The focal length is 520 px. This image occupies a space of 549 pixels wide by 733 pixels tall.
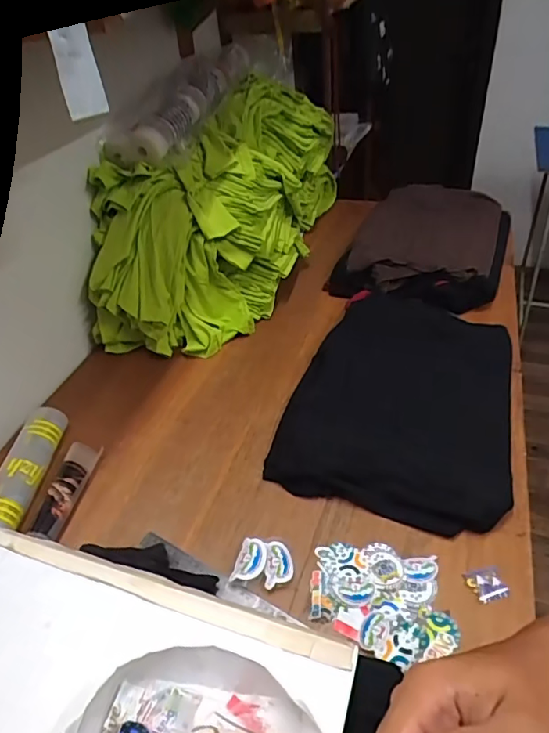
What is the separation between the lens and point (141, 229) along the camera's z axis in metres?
1.05

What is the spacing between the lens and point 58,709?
475mm

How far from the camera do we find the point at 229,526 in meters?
0.80

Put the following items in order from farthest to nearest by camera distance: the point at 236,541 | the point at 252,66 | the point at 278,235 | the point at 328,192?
the point at 328,192
the point at 252,66
the point at 278,235
the point at 236,541

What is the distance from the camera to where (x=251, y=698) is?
0.47 m

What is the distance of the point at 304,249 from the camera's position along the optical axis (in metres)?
1.32

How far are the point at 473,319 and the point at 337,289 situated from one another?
31.9cm

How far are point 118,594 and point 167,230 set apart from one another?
709mm

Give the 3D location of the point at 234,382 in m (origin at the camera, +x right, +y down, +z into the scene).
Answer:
(-0.081, 0.032, 1.049)

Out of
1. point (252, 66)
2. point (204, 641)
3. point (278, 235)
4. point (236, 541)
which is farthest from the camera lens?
point (252, 66)

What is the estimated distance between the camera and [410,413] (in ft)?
2.85

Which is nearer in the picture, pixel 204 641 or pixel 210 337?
pixel 204 641

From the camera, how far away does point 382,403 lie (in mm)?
875

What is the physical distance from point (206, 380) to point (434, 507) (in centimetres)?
49.4

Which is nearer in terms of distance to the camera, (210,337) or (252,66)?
(210,337)

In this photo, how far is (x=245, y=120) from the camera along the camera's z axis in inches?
48.80

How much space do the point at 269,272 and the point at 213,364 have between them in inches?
10.29

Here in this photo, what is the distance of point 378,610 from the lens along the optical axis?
68.8 cm

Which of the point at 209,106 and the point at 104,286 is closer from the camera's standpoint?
the point at 104,286

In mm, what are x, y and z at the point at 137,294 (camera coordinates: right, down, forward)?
(-274, -143, 1042)

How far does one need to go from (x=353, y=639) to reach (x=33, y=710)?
375 mm

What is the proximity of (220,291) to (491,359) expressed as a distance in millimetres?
585

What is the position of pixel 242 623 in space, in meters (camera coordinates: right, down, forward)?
(-0.032, 0.257, 0.522)
